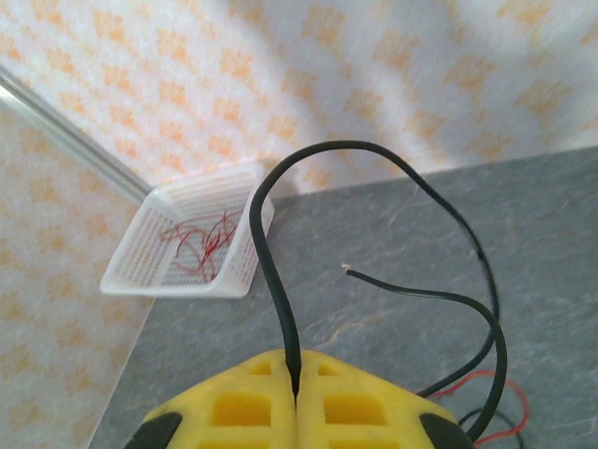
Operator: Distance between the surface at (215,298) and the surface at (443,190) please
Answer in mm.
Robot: roughly 441 millimetres
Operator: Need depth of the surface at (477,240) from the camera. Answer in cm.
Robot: 51.4 centimetres, roughly.
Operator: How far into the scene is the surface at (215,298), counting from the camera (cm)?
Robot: Approximately 72.0 centimetres.
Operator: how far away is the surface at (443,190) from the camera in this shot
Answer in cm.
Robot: It's about 59.1 centimetres away.
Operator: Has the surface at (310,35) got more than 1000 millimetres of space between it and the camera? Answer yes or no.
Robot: No.
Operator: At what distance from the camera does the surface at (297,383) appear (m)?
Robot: The camera is 0.076 metres from the surface at (297,383).
